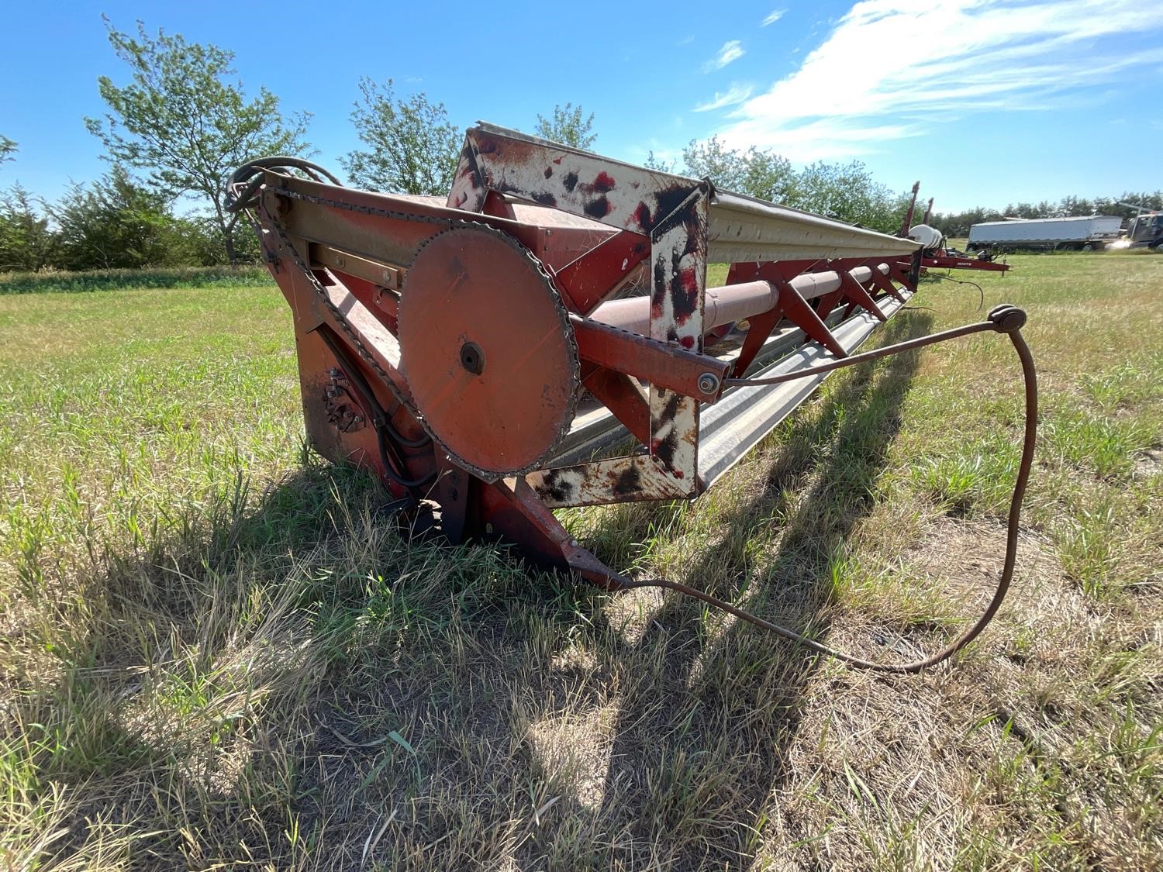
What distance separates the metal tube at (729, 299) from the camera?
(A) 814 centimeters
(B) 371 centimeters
B

